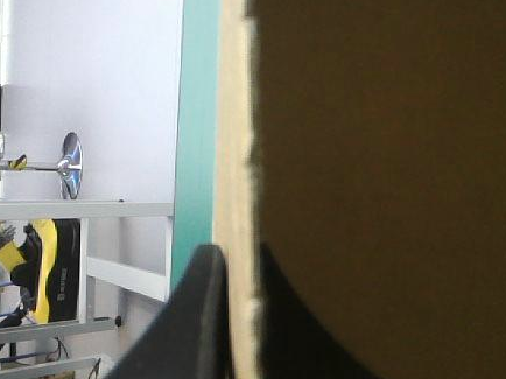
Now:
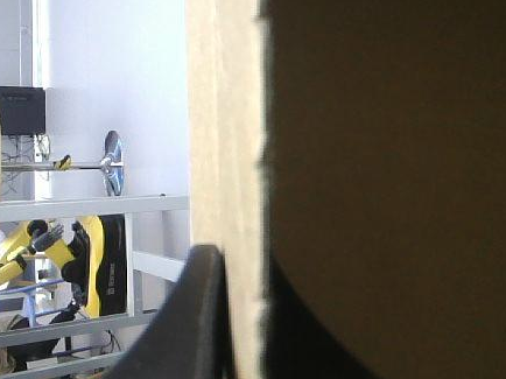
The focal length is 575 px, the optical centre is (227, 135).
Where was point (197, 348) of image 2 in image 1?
on the gripper
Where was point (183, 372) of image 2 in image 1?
on the gripper
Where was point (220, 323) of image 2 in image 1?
on the gripper
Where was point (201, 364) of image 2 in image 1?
on the gripper
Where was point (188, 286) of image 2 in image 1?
on the gripper
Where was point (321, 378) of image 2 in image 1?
on the gripper
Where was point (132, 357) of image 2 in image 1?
on the gripper
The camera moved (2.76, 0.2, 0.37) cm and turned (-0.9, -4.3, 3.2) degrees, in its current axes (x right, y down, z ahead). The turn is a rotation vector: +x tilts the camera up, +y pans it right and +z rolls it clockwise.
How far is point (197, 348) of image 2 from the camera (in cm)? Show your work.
Same point in image 1: it moves with the camera, so can't triangulate
Estimated depth ≈ 7.8 cm
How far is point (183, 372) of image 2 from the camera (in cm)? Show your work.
Same point in image 1: it moves with the camera, so can't triangulate
Estimated depth ≈ 7.2 cm
